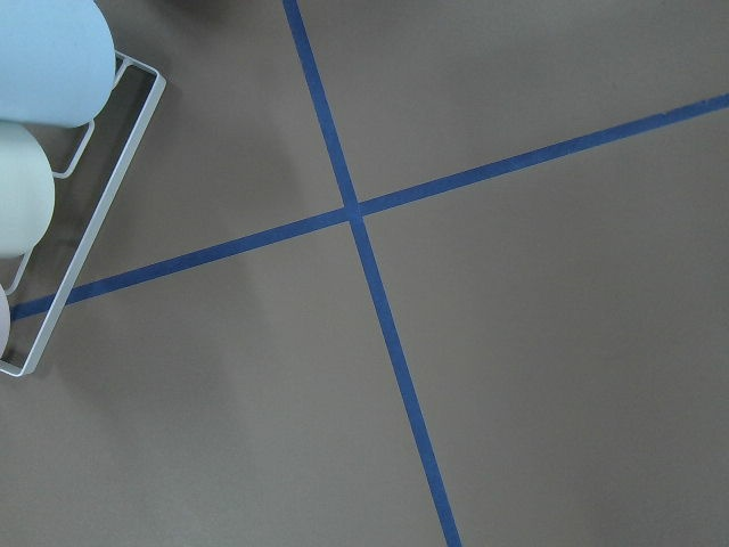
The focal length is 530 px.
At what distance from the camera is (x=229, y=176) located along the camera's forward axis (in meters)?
0.372

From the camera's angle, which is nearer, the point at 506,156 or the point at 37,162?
the point at 37,162

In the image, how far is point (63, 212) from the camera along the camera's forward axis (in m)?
0.366

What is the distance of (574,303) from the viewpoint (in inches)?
14.93

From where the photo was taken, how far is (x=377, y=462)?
37.3cm

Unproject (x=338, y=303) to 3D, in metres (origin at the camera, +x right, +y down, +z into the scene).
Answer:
(-0.018, 0.019, 0.374)

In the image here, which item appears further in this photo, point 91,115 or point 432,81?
point 432,81

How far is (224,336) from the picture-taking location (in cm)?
37.1

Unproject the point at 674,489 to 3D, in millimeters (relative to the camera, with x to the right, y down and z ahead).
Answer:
(223, 153, 380)

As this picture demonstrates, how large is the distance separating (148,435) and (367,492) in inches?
6.21

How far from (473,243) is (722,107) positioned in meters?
0.209

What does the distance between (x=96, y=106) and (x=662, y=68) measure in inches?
14.86

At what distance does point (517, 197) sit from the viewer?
1.242 feet

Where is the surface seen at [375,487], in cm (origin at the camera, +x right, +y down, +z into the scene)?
(0.7, 14.8, 37.3)

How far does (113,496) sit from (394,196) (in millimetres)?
287

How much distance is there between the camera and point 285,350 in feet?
1.221

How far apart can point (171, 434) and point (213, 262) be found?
0.405 feet

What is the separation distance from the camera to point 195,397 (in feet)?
1.214

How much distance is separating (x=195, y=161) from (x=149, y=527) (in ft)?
0.844

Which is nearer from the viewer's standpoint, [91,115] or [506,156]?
[91,115]

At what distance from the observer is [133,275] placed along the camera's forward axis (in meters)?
0.369
